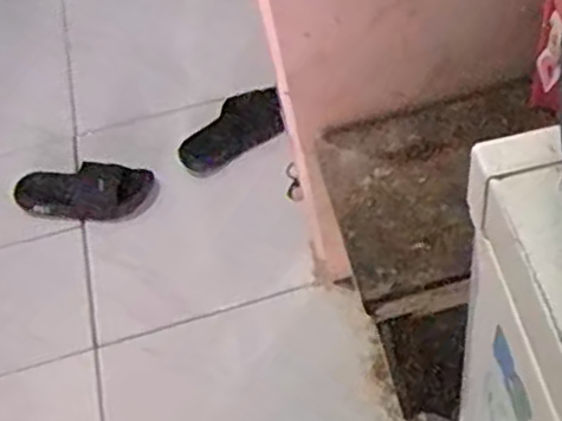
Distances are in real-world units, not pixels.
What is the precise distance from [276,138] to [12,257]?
0.529 meters

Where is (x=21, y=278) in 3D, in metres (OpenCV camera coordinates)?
(-0.461, 0.124, 1.448)

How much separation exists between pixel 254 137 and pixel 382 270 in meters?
0.687

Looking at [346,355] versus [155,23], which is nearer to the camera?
[346,355]

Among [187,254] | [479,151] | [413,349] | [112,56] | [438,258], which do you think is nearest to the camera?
[479,151]

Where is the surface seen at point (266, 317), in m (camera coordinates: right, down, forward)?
(-0.023, 0.190, 1.348)

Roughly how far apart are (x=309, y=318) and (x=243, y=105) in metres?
0.453

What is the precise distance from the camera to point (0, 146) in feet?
5.253

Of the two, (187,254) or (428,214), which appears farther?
(187,254)

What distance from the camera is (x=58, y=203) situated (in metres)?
1.493

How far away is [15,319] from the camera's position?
56.14 inches

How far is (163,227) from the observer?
1.473 meters

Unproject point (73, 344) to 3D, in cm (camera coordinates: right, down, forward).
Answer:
(-35.8, 23.7, 139.2)

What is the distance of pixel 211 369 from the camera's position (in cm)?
135.6

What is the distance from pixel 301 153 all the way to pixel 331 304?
0.373 metres

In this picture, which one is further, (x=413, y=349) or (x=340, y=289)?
(x=340, y=289)

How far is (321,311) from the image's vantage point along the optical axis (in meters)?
1.320

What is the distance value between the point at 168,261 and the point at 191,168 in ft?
0.633

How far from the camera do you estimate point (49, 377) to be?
4.561 feet

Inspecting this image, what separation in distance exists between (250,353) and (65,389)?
1.082 feet

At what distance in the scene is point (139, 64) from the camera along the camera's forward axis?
77.81 inches

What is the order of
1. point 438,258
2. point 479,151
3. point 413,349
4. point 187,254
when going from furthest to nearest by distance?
point 187,254, point 413,349, point 438,258, point 479,151

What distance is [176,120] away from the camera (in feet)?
5.495
